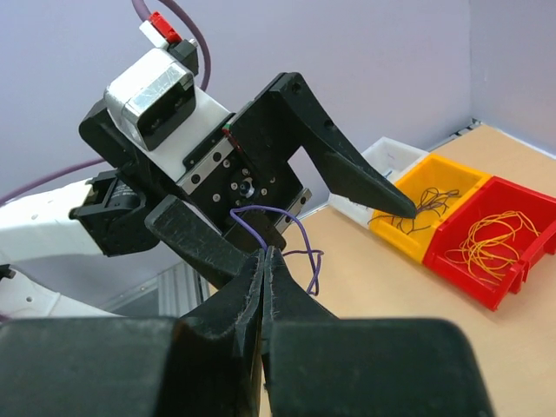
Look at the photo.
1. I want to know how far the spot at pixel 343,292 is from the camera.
Roughly 0.602 m.
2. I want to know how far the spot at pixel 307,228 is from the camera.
Roughly 0.740 m.
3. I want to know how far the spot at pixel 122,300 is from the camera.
Roughly 0.805 m.
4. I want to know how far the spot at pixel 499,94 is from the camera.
Roughly 0.710 m.
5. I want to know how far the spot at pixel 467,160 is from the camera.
Roughly 0.709 m.
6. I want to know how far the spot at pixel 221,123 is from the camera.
Roughly 0.209 m.
